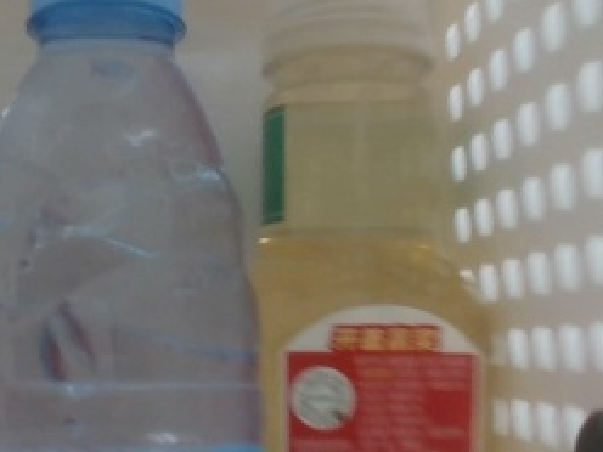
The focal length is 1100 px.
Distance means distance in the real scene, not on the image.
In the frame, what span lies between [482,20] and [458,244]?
50 mm

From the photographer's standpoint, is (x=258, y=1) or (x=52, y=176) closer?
(x=52, y=176)

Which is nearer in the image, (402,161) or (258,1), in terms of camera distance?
(402,161)

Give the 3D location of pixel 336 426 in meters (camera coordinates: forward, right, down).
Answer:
(0.227, 0.007, 0.041)

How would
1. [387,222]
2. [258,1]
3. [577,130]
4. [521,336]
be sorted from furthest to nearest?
[258,1] > [387,222] > [521,336] > [577,130]

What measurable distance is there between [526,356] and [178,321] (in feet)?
0.230

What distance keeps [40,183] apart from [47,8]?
39 millimetres

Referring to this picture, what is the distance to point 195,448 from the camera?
0.197 metres

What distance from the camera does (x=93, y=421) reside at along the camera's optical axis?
7.64 inches

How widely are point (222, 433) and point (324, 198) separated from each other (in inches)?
2.72

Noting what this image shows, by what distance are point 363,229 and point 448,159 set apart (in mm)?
28

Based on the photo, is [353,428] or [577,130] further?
[353,428]

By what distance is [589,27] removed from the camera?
0.200 metres

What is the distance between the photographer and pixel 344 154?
0.831 ft

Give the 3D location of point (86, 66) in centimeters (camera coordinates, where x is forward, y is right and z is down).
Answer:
(22.0, -4.3, -3.2)

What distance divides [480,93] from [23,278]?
0.351 ft

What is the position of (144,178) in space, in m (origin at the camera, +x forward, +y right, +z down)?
(0.208, -0.030, -0.009)

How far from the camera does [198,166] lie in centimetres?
21.8

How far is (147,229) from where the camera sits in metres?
0.205

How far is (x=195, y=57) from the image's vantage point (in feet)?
0.964

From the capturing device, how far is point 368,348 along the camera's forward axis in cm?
23.0

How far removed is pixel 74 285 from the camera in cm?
19.9

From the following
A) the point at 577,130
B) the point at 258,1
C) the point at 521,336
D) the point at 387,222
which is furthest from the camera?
the point at 258,1
